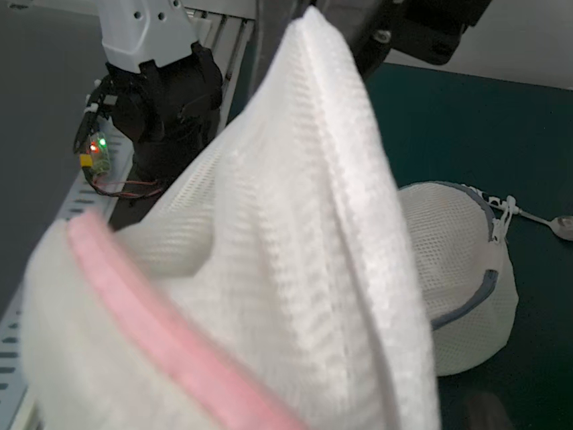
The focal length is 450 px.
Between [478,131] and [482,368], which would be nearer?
[482,368]

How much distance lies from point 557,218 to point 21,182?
0.624 m

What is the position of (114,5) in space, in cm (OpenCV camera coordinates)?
(-13.2, -15.9, 39.4)

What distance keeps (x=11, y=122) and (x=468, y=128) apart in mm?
586

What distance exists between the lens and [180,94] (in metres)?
0.439

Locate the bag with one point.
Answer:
[257, 302]

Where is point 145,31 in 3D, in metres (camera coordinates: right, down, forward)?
(-0.111, -0.144, 0.403)

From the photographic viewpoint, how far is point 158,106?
43.9cm

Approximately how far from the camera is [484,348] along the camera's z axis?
1.355ft

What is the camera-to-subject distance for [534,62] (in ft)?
2.268

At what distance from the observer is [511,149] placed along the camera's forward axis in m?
0.635

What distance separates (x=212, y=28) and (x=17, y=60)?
24.4 cm

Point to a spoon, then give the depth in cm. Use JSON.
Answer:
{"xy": [567, 225], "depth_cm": 53.4}

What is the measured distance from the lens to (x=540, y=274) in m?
0.505

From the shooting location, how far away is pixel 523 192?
58.1 cm

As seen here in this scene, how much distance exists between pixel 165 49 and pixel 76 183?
19.3 cm

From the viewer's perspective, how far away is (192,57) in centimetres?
44.2
